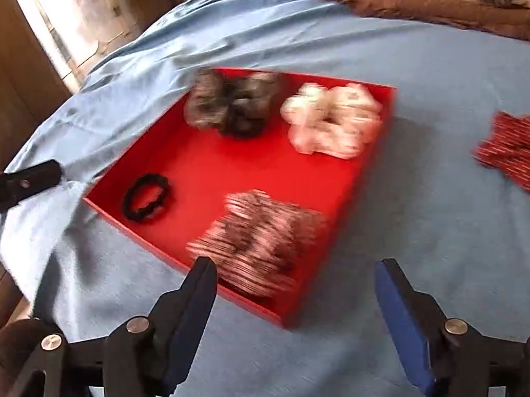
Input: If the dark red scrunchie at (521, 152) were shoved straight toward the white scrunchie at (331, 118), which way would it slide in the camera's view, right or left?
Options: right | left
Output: left
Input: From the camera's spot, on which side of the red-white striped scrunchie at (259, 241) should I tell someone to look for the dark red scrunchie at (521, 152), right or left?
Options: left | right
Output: right
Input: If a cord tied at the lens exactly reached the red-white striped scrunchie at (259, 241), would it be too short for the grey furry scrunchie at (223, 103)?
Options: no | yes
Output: yes
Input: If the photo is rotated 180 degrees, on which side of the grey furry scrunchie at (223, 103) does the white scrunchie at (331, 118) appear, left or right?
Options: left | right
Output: left
